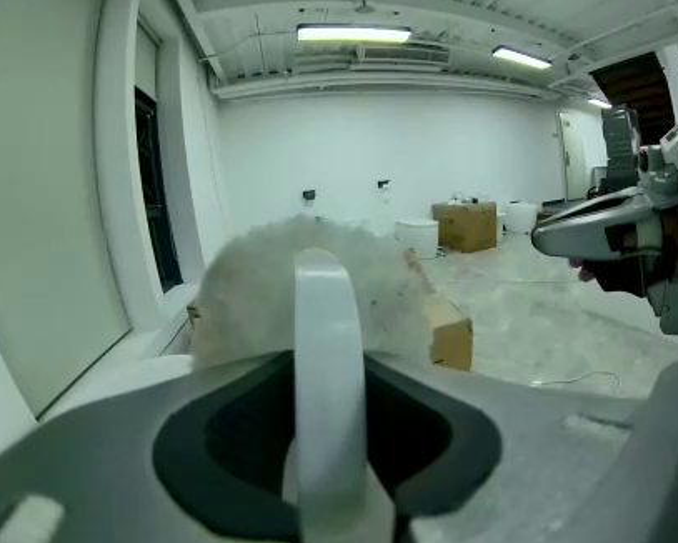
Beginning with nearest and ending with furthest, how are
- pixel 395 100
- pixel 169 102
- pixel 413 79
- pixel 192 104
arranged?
pixel 169 102 → pixel 192 104 → pixel 413 79 → pixel 395 100

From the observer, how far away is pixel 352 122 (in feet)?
9.729

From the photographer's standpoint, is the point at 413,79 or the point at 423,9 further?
the point at 413,79

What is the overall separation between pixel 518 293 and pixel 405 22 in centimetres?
283.5

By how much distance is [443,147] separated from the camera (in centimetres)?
328.2

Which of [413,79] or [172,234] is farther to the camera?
[413,79]

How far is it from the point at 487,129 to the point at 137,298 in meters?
4.724

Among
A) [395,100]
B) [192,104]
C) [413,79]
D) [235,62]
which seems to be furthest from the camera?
[395,100]

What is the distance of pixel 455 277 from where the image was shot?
2.392 m

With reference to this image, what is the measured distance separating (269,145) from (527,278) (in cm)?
320.6

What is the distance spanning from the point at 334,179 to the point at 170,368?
9.522 ft

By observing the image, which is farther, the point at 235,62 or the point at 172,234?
the point at 235,62

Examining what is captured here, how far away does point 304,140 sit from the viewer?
2918 millimetres

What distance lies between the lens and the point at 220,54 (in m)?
1.789

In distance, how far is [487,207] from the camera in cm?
291.6

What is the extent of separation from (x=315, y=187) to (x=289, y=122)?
0.932 meters

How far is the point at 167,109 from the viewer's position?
4.647 ft

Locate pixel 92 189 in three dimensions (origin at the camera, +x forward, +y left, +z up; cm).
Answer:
(80.6, 113.3, 33.6)

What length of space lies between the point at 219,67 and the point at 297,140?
1299 mm

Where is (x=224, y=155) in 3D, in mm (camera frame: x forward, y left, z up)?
(2728, 1440, 1428)

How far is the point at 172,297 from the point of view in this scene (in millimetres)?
1525

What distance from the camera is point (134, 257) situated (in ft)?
3.238

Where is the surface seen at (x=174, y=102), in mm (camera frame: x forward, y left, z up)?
(1416, 1267, 1269)
